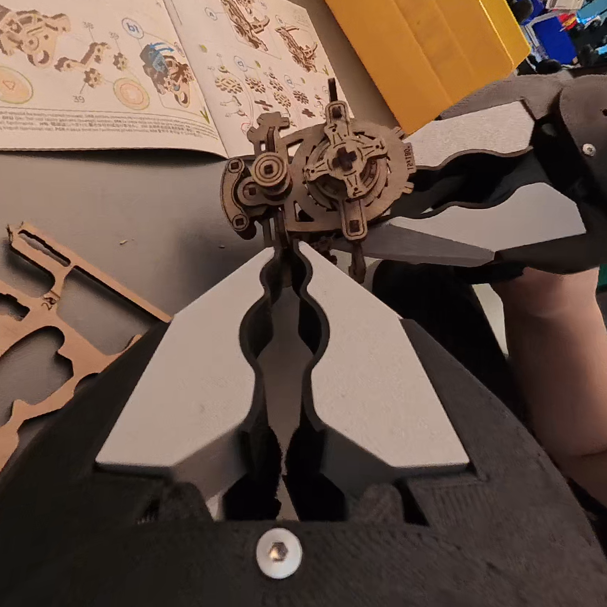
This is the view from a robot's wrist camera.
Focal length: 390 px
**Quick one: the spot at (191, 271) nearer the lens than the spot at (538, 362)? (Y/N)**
Y

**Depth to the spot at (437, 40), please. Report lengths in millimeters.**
314 millimetres

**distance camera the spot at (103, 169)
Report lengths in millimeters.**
149 millimetres

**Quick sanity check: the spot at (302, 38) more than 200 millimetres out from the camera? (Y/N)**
Y

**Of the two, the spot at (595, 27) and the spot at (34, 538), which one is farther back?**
the spot at (595, 27)

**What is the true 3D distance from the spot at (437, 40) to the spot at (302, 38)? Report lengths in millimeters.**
114 millimetres

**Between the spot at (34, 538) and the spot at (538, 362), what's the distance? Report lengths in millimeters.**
318 millimetres

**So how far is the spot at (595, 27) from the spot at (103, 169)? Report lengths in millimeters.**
3779 millimetres

